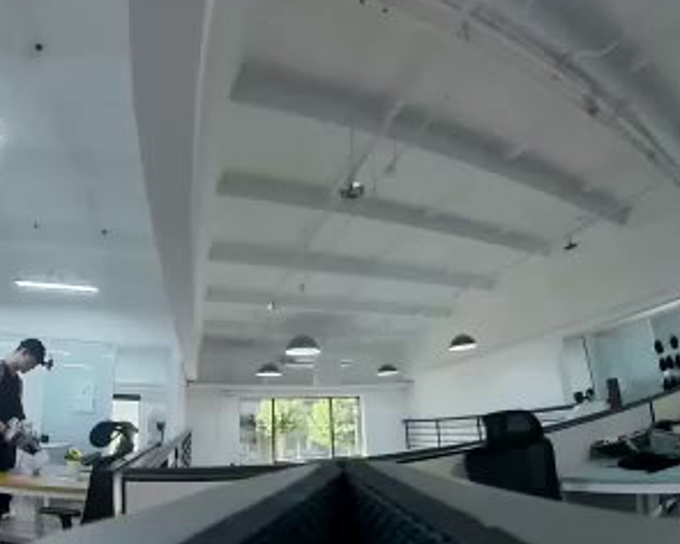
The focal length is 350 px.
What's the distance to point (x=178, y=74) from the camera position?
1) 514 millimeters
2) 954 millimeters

2) 954 millimeters

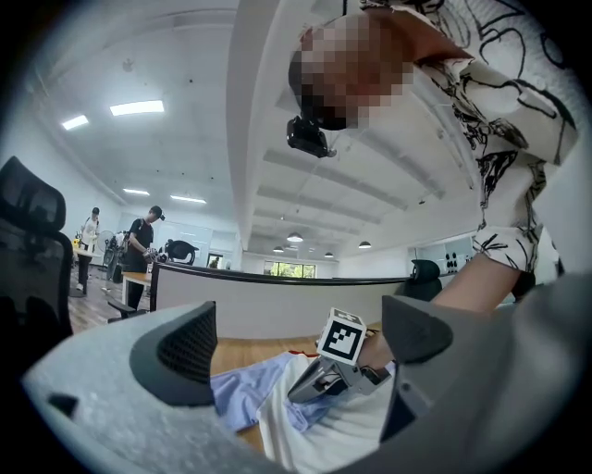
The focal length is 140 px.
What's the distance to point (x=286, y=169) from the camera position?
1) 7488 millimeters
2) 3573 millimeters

2) 3573 millimeters

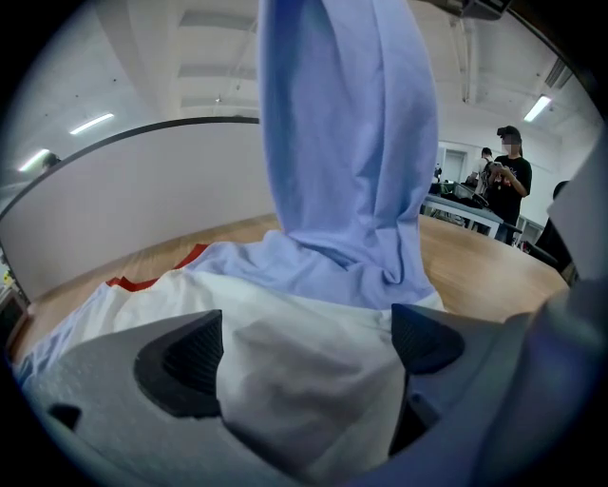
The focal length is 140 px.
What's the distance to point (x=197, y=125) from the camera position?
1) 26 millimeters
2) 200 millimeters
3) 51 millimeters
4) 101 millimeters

2) 200 millimeters

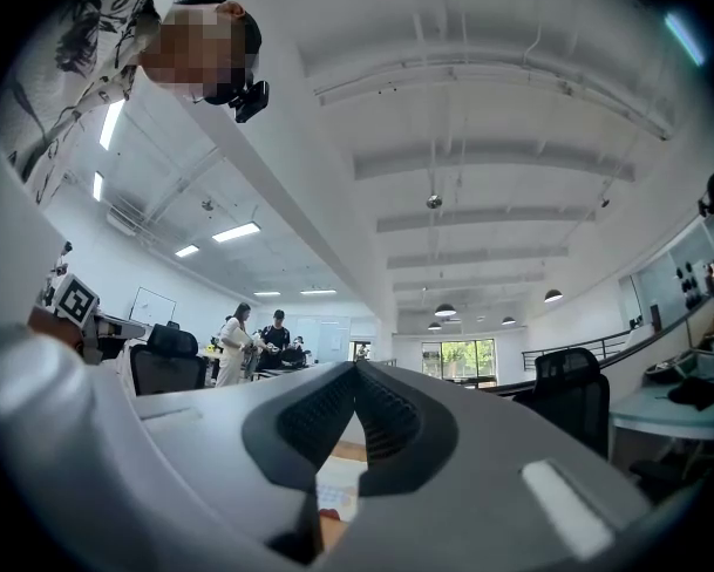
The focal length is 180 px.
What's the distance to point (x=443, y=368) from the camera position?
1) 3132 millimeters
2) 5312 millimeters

2) 5312 millimeters

